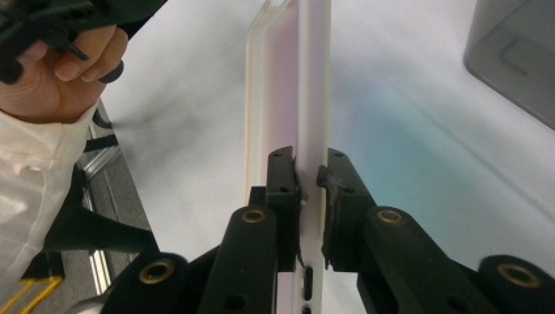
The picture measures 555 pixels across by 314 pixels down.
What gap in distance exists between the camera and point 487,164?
183mm

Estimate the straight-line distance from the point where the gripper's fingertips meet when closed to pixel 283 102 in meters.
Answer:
0.077

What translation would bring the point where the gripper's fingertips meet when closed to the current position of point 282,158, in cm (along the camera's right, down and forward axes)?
(-0.7, -0.6, -0.3)

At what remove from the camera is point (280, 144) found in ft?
0.584

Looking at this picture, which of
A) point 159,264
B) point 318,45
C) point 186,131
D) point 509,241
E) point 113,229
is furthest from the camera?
point 113,229

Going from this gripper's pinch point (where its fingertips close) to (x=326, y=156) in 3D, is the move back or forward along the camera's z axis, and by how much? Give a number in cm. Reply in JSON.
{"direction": "back", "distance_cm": 1.9}

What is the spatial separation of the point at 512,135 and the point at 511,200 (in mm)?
42

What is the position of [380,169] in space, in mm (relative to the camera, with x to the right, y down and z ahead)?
(76, 10, 211)

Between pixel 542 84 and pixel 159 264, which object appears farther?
pixel 542 84

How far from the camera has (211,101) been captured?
0.991 ft

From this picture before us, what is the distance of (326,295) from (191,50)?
297mm

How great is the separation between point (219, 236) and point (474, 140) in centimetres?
21.3

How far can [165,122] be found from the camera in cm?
32.5

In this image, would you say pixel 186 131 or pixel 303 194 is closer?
pixel 303 194

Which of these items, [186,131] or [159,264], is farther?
[186,131]

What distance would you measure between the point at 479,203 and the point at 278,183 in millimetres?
160

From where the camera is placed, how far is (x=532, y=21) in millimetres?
194

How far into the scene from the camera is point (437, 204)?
0.620 ft

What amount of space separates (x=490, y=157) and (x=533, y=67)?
0.067 m

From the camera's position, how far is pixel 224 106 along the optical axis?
0.959 ft

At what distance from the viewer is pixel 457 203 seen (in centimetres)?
18.4

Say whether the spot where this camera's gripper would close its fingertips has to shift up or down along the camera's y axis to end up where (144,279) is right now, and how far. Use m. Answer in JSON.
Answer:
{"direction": "down", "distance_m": 0.018}

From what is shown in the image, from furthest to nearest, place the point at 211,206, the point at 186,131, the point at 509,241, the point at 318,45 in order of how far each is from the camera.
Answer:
the point at 186,131 → the point at 211,206 → the point at 509,241 → the point at 318,45

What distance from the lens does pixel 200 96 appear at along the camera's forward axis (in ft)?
1.021

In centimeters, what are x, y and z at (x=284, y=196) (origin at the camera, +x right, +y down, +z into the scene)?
(0.2, 1.1, 8.0)

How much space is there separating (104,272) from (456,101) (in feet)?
4.082

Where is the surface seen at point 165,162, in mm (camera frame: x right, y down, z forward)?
(-121, 7, 308)
